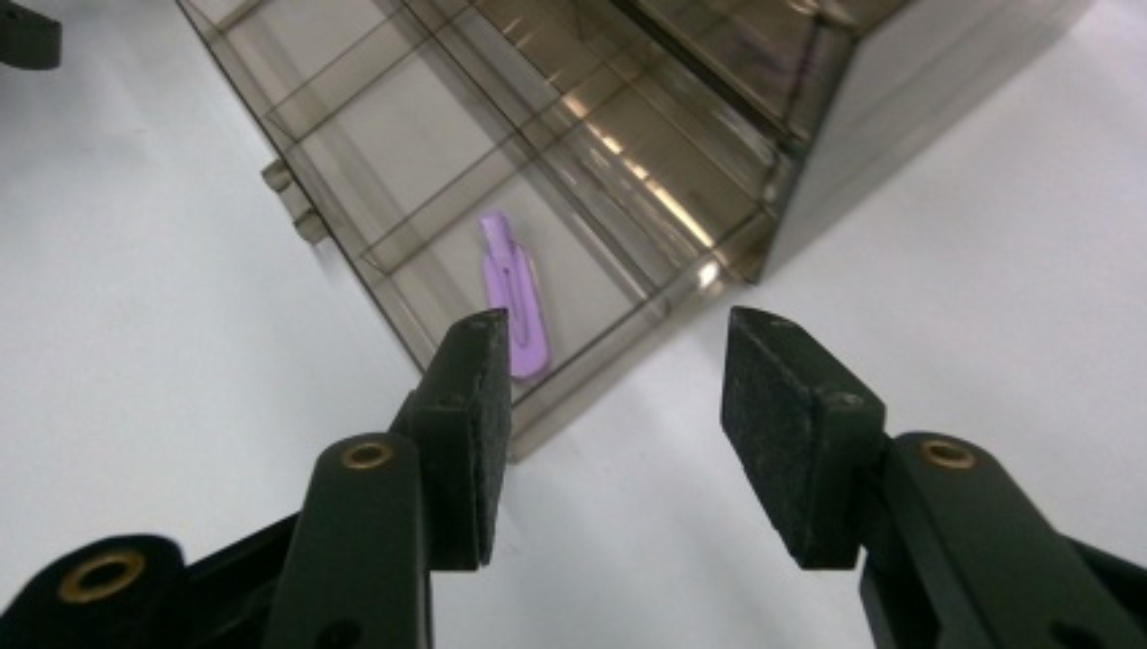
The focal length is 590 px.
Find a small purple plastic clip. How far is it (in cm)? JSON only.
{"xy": [507, 269], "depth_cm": 19.0}
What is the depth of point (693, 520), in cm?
16.3
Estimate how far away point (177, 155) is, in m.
0.23
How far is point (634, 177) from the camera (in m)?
0.19
